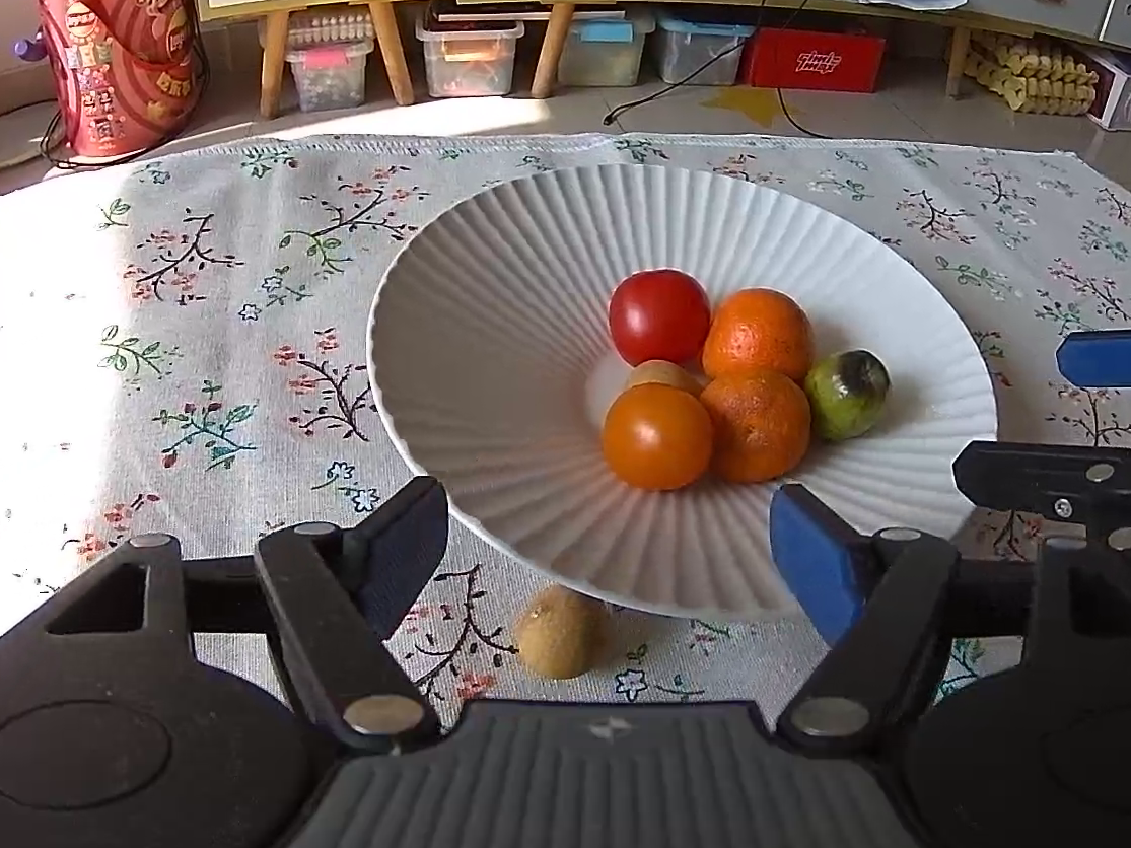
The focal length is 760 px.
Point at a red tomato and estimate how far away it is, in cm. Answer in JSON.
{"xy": [658, 318], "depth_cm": 26.3}
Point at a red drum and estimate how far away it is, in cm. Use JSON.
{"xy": [116, 54], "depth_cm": 91.0}
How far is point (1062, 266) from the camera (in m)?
0.392
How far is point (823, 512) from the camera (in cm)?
11.9
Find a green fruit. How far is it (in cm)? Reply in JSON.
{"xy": [848, 394], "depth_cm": 22.6}
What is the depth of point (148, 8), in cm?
91.9
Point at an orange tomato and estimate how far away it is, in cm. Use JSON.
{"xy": [658, 434], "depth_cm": 21.3}
